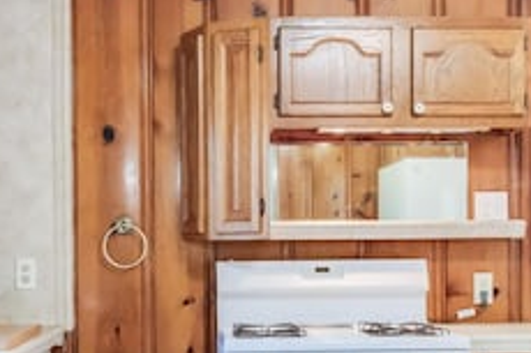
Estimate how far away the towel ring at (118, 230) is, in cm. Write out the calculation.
Edge pixels: (124, 215), (124, 271)
Real size ≈ 20.5 cm
Size in pixels = 271 − 215 = 56 px
Focal length ≈ 810 px
Distance = focal length × real size ÷ size in pixels = 810 × 20.5 ÷ 56 = 296.5 cm
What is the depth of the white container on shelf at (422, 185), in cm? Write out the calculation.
Edge pixels: (377, 190), (467, 190)
Real size ≈ 32.8 cm
Size in pixels = 467 − 377 = 90 px
Distance = focal length × real size ÷ size in pixels = 810 × 32.8 ÷ 90 = 295.2 cm
